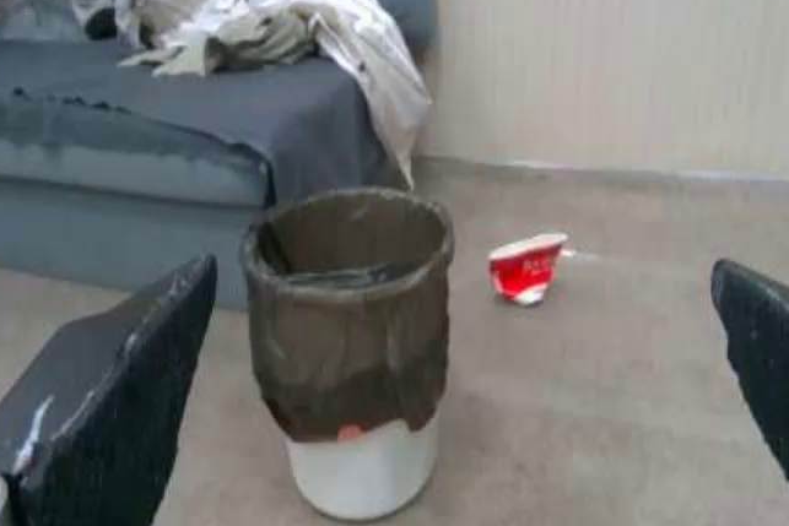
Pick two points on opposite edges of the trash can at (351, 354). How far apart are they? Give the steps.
Real size ≈ 21.9 cm
Endpoints: (252, 354), (447, 354)
Size in pixels = 447 - 252 = 195 px
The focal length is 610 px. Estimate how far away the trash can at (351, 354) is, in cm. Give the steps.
Depth = focal length × real size / size in pixels = 610 × 21.9 / 195 = 68.5 cm
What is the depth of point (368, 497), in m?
0.684
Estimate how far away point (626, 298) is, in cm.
108.9
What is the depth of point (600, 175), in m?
1.545
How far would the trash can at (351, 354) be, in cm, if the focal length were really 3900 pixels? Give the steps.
Depth = focal length × real size / size in pixels = 3900 × 21.9 / 195 = 438.0 cm
